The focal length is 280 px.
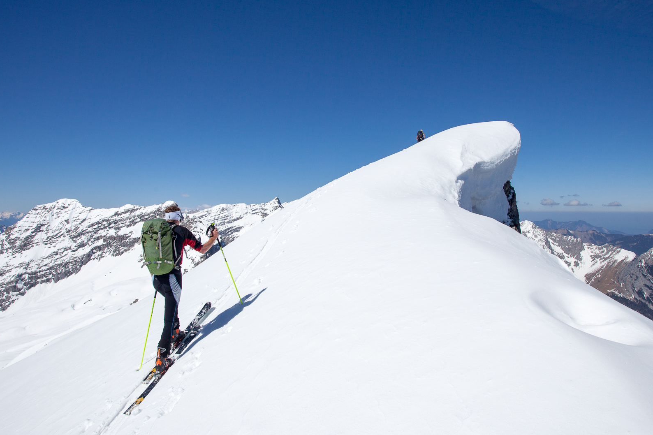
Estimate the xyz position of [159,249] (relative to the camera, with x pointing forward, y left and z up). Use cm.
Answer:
(590, 348, -68)

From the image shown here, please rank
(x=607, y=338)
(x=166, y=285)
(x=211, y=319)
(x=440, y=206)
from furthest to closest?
(x=440, y=206) → (x=211, y=319) → (x=166, y=285) → (x=607, y=338)

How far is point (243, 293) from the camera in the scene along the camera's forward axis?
27.7ft

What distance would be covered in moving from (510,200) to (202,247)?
26.9 meters

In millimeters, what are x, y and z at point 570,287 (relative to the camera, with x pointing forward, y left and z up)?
(5077, -4365, -1264)

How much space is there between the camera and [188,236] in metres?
6.44

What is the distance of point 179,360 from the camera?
590cm

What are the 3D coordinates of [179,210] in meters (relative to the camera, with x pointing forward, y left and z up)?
(6.27, 3.25, 0.14)

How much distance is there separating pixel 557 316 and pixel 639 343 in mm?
871

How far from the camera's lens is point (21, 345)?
4588 centimetres

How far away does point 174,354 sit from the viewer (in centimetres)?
612

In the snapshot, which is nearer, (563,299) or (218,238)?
(563,299)

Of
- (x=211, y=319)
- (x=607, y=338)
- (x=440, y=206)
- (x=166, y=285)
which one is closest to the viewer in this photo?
(x=607, y=338)

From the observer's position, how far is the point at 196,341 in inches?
258

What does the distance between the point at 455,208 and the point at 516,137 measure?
1559 cm

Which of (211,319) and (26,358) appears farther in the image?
(26,358)

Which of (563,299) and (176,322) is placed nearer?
(563,299)

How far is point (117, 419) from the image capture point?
4693 mm

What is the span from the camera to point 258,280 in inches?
352

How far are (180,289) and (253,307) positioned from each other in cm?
175

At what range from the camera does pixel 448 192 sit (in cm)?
1467

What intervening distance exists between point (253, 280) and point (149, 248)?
3830 mm

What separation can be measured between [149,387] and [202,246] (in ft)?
8.88
